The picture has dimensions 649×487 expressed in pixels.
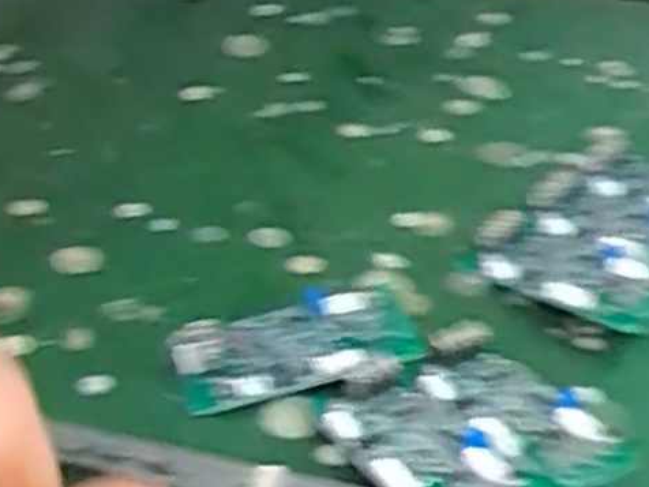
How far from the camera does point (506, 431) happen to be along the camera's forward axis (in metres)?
0.431

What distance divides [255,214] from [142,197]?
0.213 ft

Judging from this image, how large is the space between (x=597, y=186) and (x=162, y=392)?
27.5 centimetres

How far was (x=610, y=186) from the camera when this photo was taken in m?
0.585

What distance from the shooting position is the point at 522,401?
45.5 centimetres

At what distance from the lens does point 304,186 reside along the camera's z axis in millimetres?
592

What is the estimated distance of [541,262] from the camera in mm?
531

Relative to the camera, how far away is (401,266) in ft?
1.780

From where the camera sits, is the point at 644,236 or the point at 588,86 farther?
the point at 588,86

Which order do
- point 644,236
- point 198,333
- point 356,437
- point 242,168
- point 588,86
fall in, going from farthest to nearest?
1. point 588,86
2. point 242,168
3. point 644,236
4. point 198,333
5. point 356,437

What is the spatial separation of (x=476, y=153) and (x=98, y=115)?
9.33 inches

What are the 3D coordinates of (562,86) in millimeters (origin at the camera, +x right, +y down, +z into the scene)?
(157, -103, 678)

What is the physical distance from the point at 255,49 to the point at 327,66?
0.173ft

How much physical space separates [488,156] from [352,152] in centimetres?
8.5

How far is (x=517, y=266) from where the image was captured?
0.526 metres

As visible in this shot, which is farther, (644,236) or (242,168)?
(242,168)

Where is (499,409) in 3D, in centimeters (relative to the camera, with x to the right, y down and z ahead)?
(7.7, 7.3, 44.9)

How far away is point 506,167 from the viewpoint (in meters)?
0.622

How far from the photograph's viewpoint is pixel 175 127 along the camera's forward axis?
638 millimetres

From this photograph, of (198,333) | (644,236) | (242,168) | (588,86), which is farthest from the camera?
(588,86)

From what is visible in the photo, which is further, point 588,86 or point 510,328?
point 588,86

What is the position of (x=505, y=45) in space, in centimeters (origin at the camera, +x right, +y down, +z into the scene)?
(12.6, -13.8, 71.6)

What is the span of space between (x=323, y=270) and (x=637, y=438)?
0.581ft
